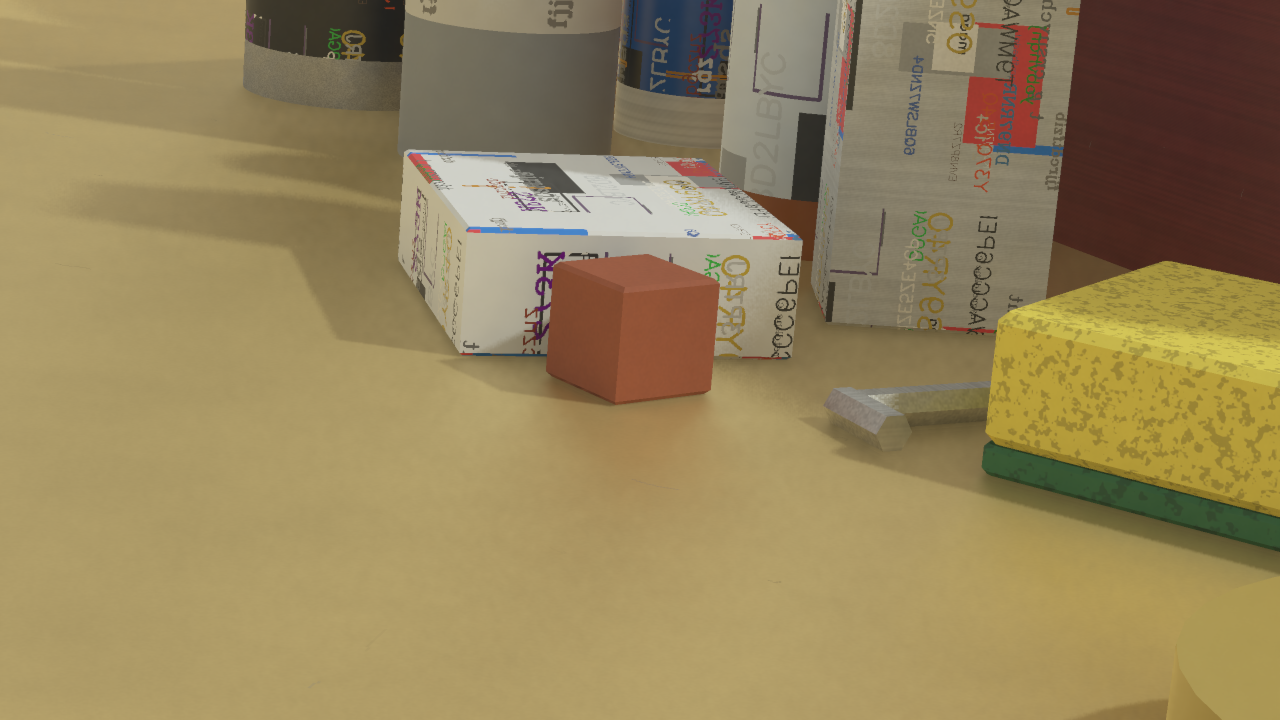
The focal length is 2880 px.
(1) Work out how far the block at 632,328 is from the hex key at 905,410. Roughly is fine.
Solution: Roughly 6 centimetres
(2) What's the camera depth reading for the hex key at 905,410? Roughly is fine.
Solution: Roughly 57 centimetres
(3) Find the distance between the block at 632,328 and the camera. Roughly is fine.
Solution: Roughly 57 centimetres
(4) Give me the range from the camera to pixel 1191,289. Roughly is fine.
Solution: Roughly 57 centimetres
(5) Tell which is farther away: the box at 584,209 or pixel 103,518.
Solution: The box at 584,209
(6) Estimate how far from the lens pixel 469,24 is. Roughly is fine.
Solution: Roughly 77 centimetres
(7) how far apart the box at 584,209 and pixel 103,518
Roughly is fine.
Solution: Roughly 17 centimetres
(8) does pixel 107,653 sit closer to the lens than pixel 926,102 does
Solution: Yep
